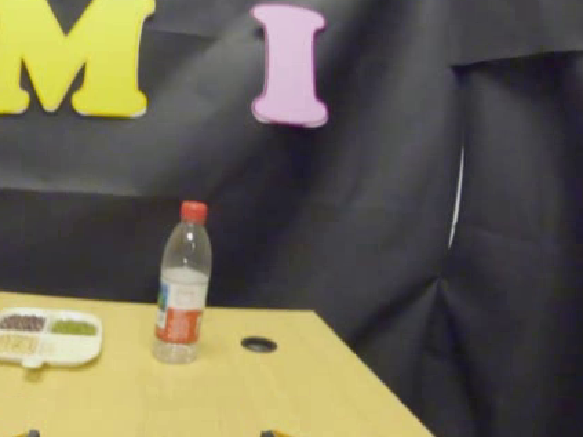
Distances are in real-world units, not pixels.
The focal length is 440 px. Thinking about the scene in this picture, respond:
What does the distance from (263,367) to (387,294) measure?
0.497m

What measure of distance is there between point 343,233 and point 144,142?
1.512 feet

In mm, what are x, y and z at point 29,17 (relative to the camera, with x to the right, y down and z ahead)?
(-477, -475, 676)

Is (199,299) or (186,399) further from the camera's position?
(199,299)

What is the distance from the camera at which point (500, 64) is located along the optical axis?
823mm

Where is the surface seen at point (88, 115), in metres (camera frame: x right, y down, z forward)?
(-0.369, -0.231, 0.752)

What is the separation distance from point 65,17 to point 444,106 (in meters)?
0.822

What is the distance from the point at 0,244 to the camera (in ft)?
2.332

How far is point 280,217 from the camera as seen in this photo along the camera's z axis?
0.912 m

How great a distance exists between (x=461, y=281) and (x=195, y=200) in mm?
601

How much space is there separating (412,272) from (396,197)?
0.625 feet

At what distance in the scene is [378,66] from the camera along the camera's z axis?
35.96 inches

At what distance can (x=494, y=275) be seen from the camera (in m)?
0.837

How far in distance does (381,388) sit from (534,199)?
52.0 cm

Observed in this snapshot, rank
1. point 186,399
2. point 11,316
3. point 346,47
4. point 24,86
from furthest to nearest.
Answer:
1. point 346,47
2. point 24,86
3. point 11,316
4. point 186,399

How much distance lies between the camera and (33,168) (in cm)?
72.3

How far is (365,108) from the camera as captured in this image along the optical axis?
36.39 inches

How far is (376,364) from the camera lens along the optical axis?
0.997 m

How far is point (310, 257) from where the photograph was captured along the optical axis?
37.06 inches

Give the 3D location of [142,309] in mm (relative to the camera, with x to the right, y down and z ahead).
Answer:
(-236, 169, 673)

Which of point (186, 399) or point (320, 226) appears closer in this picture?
point (186, 399)

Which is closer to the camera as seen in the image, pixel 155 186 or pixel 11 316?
pixel 11 316

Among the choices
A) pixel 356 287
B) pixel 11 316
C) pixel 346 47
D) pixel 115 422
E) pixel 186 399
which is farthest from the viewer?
pixel 356 287
